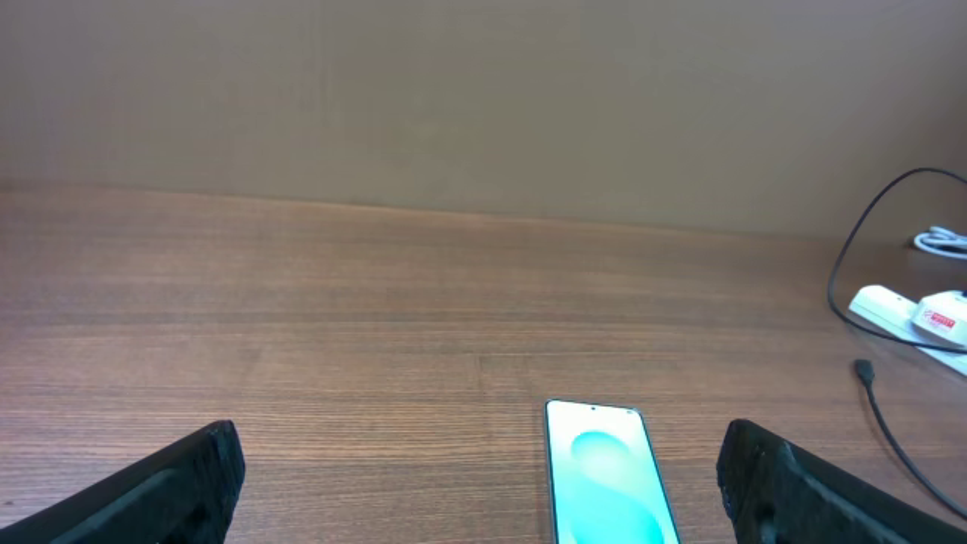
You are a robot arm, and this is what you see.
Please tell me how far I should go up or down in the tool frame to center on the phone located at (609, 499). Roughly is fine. Down: 7 in.
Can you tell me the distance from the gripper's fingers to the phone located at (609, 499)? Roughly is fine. Approximately 9 in.
